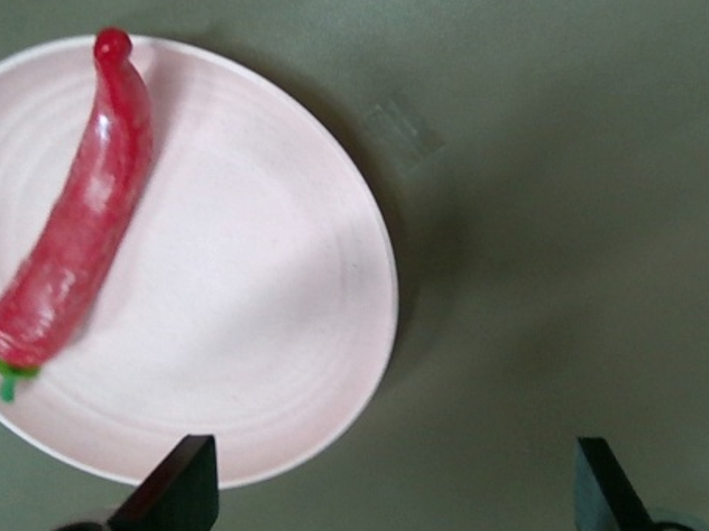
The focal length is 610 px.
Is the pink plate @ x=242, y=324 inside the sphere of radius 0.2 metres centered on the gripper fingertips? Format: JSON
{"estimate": true}

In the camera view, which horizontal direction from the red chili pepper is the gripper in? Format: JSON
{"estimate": "right"}

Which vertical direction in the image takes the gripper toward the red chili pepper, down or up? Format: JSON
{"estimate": "up"}

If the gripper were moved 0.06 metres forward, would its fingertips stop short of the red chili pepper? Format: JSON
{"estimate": true}

